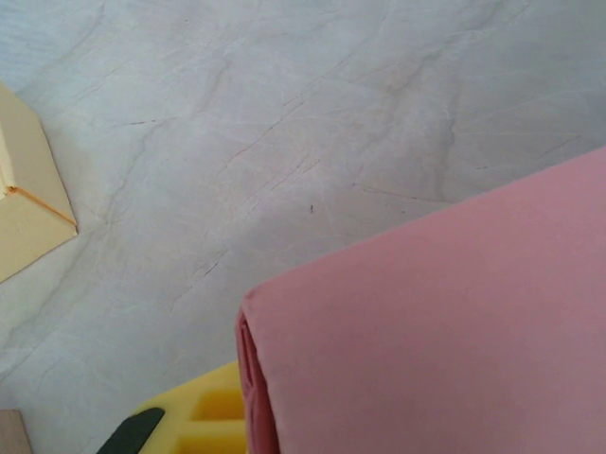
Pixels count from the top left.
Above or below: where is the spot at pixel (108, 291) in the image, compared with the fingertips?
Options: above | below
above
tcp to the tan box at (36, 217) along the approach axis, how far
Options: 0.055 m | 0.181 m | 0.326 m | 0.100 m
0.100 m
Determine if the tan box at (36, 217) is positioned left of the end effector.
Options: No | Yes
Yes
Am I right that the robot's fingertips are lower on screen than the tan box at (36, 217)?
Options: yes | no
yes
